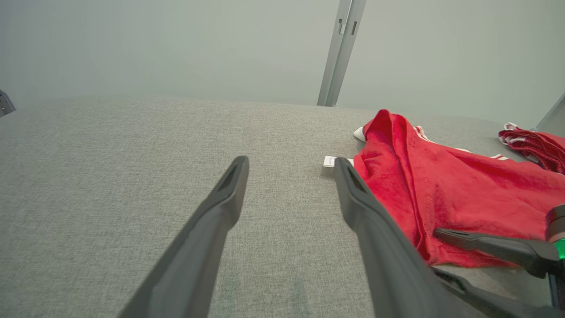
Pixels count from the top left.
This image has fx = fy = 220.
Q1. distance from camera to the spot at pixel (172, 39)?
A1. The depth is 0.577 metres.

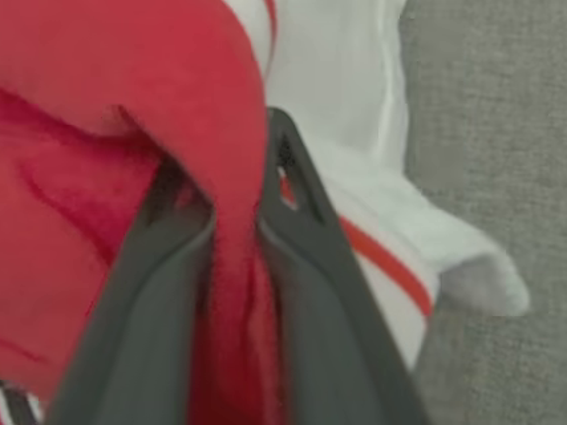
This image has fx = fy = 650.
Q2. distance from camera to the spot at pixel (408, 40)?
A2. The depth is 0.195 metres.

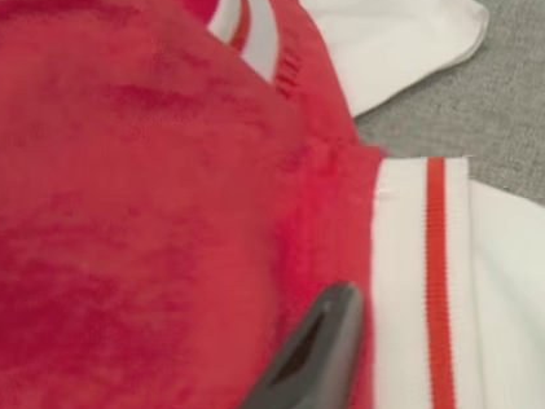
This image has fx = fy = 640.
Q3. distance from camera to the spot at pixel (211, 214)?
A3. The depth is 0.113 metres.

